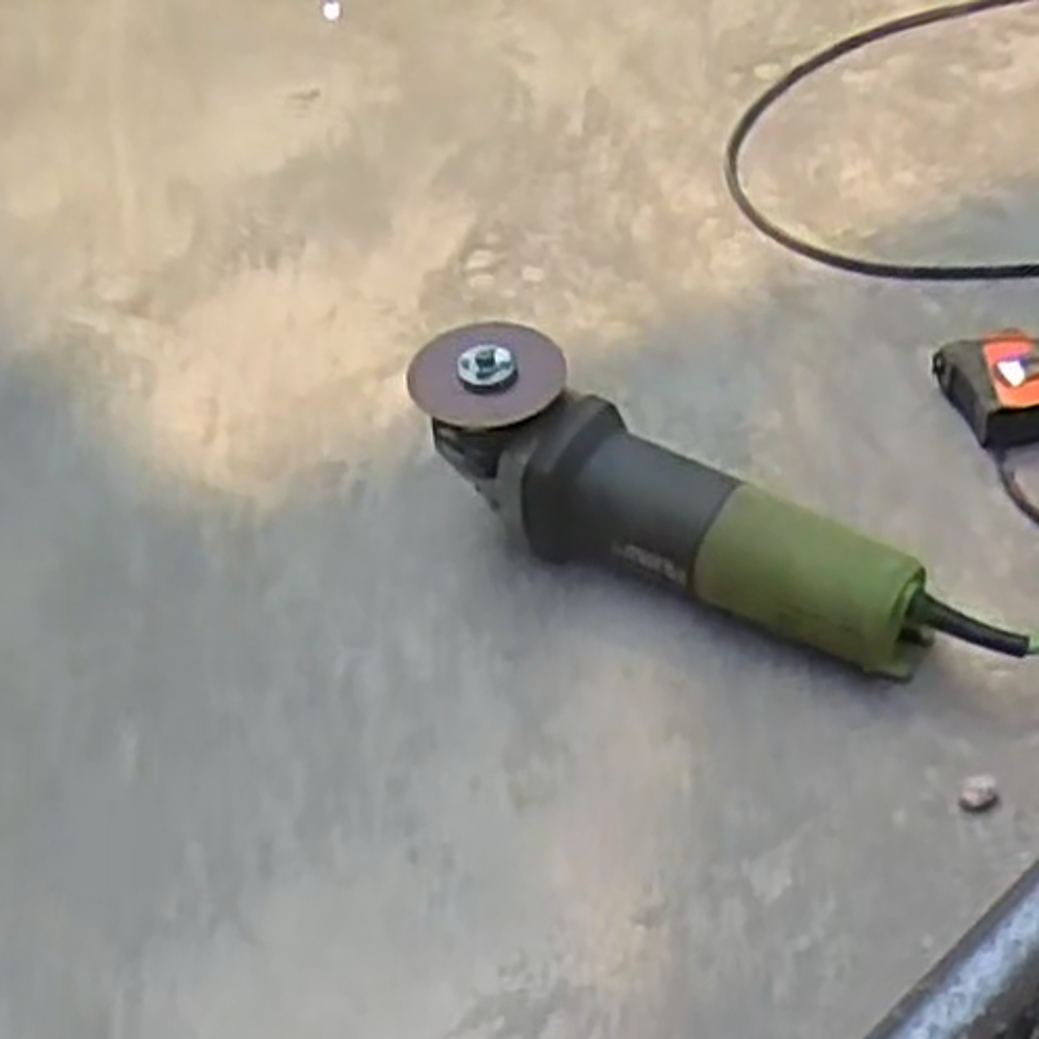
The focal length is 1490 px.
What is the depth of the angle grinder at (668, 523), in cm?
75.2
